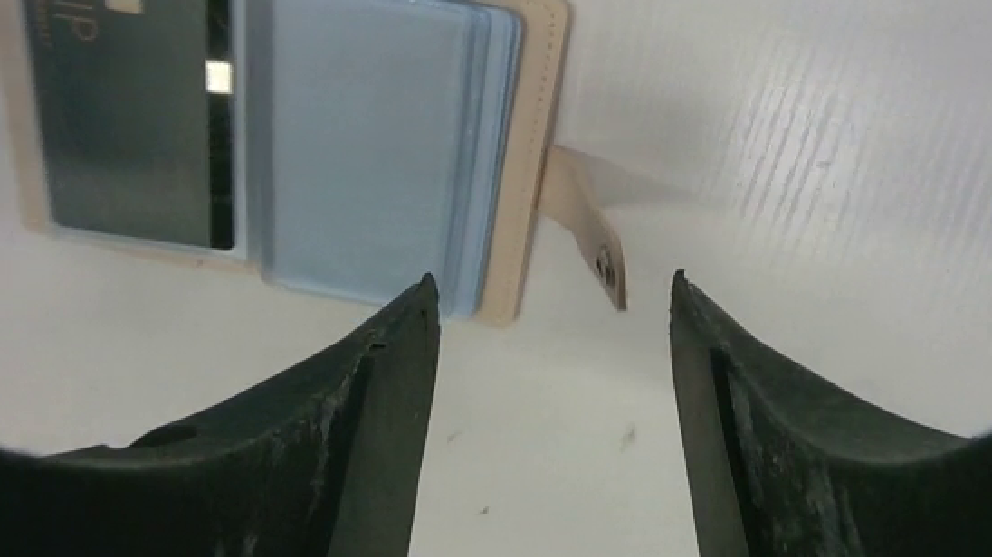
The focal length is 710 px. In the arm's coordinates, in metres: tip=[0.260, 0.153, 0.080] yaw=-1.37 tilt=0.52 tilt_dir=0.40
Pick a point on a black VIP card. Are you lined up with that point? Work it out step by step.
Black VIP card: pixel (129, 29)
Going straight down, the gripper lands at: (584, 199)
Offset right in the picture ≈ -0.121 m
Offset up in the picture ≈ 0.050 m
Picture right, in the arm's axes = (cos(yaw), sin(yaw)) = (cos(-1.37), sin(-1.37)) = (0.199, -0.980)
Picture up, in the arm's axes = (-sin(yaw), cos(yaw)) = (0.980, 0.199)
Move = offset right × picture right + offset up × picture up = -0.121 × (0.199, -0.980) + 0.050 × (0.980, 0.199) = (0.025, 0.129) m
Goal = tip + move = (0.260, 0.153) + (0.025, 0.129) = (0.285, 0.282) m
Length of the move = √(0.025² + 0.129²) = 0.131 m
Lined up (within 0.02 m)? 0.131 ≥ 0.02, so no
